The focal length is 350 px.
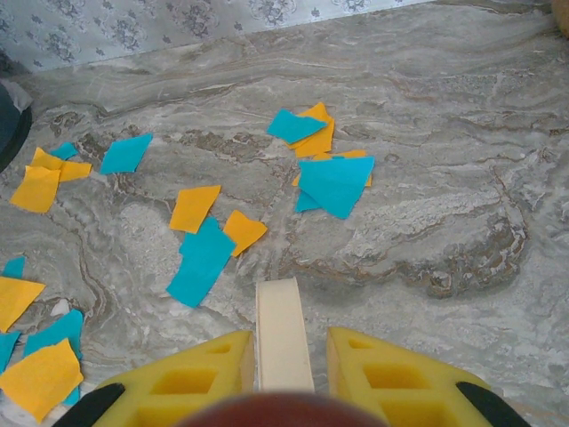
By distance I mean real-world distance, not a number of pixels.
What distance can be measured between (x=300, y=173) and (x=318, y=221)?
6.4 centimetres

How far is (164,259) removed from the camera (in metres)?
0.358

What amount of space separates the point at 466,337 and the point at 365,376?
248mm

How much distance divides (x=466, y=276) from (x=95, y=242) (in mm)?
378

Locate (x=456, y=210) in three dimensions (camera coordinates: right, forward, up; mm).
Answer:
(160, 324, 3)

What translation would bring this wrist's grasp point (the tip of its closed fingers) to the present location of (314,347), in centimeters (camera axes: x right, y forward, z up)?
(2.3, 19.6, -7.6)

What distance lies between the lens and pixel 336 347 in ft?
0.259

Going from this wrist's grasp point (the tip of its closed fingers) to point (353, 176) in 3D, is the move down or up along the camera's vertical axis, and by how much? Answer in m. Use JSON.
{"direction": "up", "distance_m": 0.074}

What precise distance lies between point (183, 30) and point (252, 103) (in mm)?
191

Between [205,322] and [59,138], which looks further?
[59,138]

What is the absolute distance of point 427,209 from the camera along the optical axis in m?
0.330

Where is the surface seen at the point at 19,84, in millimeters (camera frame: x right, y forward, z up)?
(-448, 578, 217)

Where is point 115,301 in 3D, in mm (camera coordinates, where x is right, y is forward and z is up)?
(-171, 345, -87)

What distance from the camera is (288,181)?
0.376m

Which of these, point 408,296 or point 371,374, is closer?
point 371,374

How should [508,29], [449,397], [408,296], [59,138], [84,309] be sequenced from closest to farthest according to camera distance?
[449,397], [408,296], [84,309], [508,29], [59,138]

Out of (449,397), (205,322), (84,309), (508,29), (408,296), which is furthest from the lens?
(508,29)

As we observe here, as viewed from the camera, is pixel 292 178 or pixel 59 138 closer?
pixel 292 178

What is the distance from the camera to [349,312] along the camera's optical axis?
0.973 feet

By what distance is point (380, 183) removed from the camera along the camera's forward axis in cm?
35.3

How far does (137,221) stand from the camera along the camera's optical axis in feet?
1.276

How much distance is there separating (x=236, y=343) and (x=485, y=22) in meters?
0.524

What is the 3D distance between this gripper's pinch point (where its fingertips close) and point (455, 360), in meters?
0.228

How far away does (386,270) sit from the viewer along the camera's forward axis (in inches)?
12.14

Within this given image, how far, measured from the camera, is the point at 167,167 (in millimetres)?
420

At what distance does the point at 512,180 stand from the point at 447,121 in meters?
0.092

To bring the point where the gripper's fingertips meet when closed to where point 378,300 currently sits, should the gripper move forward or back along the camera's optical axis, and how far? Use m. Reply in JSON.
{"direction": "forward", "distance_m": 0.204}
